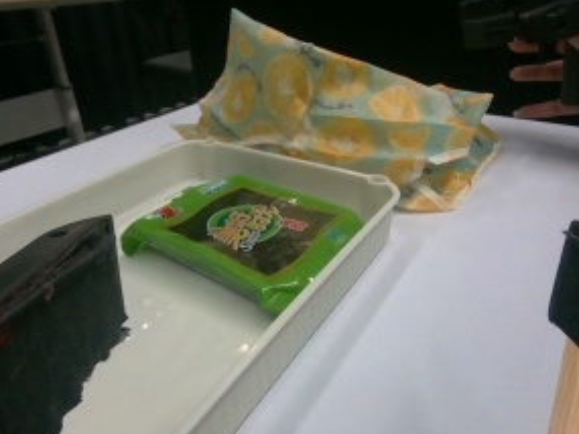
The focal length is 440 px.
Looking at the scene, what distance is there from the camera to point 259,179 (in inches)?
14.92

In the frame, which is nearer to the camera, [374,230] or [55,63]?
[374,230]

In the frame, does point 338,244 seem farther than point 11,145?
No

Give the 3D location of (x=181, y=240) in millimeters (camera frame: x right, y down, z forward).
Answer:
(-69, 15, 283)

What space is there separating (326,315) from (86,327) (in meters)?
0.186

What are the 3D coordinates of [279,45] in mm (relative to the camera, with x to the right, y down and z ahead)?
(-8, -142, 365)

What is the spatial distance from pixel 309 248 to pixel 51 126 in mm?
1881

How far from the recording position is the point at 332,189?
344 millimetres

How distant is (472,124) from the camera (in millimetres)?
367

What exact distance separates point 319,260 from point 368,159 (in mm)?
110

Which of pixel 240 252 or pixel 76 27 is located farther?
pixel 76 27

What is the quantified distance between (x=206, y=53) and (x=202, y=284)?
31.73 inches

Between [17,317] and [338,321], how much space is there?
0.205 m

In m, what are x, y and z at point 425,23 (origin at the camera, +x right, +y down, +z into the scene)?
(0.208, -0.297, 0.670)

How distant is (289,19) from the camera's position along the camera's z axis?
0.809 metres

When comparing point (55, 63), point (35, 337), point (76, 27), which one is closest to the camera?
point (35, 337)

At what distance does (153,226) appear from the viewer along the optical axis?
0.295m

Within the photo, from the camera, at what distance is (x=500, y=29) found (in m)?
0.370

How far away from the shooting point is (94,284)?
81 millimetres

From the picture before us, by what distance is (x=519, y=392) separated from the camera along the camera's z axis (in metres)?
0.207

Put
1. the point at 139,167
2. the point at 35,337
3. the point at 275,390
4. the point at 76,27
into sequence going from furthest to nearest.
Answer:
the point at 76,27, the point at 139,167, the point at 275,390, the point at 35,337

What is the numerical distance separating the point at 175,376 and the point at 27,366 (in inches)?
6.56

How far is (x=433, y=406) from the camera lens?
20.2cm
